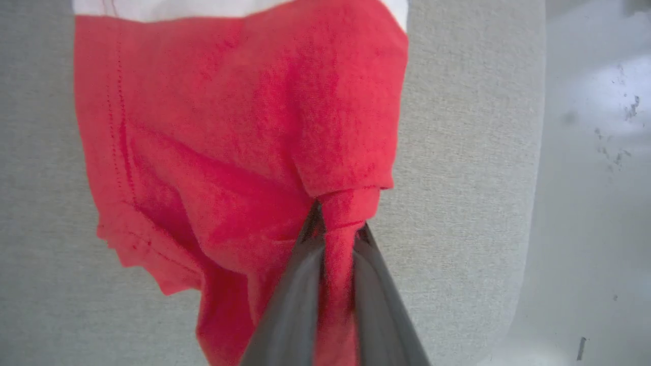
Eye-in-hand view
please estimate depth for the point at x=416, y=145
18.6 centimetres
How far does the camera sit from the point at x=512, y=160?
21.5 centimetres
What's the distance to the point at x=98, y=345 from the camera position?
14.2 centimetres
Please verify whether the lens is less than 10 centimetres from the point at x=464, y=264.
nope
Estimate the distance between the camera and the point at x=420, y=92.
18.5 centimetres
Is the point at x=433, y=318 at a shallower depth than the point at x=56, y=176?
nope
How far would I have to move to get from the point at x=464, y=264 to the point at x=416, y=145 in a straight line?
10.7 centimetres
